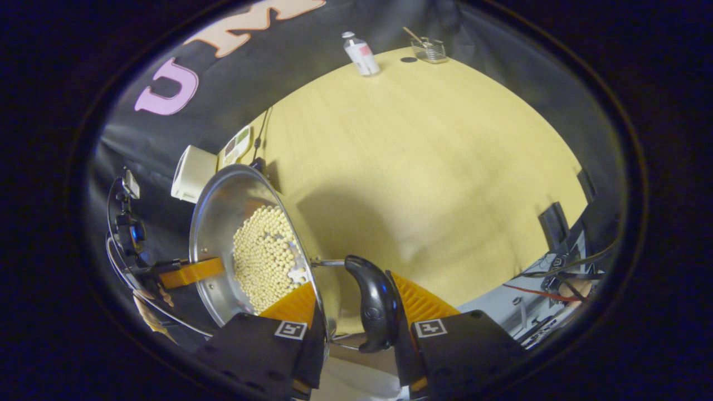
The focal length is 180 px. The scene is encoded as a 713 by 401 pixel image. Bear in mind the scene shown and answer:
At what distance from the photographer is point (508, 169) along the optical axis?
0.213 m

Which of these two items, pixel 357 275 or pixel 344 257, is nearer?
pixel 357 275

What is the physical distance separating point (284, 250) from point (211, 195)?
0.492 ft

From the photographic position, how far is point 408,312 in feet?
0.271

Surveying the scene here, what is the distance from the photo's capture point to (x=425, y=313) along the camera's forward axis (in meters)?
0.079

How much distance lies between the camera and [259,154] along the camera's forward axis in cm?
44.3

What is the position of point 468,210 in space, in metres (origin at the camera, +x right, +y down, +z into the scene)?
(0.164, 0.009, 0.229)

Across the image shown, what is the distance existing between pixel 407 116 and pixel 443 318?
36.4 centimetres

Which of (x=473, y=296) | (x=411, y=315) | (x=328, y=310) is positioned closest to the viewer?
(x=411, y=315)

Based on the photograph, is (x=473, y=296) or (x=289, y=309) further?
(x=473, y=296)

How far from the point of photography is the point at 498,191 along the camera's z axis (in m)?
0.215

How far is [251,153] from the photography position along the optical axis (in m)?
0.462

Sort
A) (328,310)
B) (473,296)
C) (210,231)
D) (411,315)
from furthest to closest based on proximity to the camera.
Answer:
(210,231) > (473,296) > (328,310) > (411,315)

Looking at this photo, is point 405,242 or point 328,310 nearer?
point 328,310

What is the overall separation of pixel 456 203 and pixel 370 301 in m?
0.212

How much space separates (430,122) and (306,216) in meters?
0.312

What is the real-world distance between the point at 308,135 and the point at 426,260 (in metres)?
0.383

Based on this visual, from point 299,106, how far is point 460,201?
51.0 cm

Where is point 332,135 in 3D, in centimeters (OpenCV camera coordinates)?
(-5.4, -17.3, 35.9)

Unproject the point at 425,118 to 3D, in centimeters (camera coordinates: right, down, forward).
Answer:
(13.3, -19.1, 29.1)

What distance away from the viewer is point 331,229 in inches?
11.87

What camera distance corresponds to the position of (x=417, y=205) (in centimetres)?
26.0

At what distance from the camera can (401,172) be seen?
0.282 meters
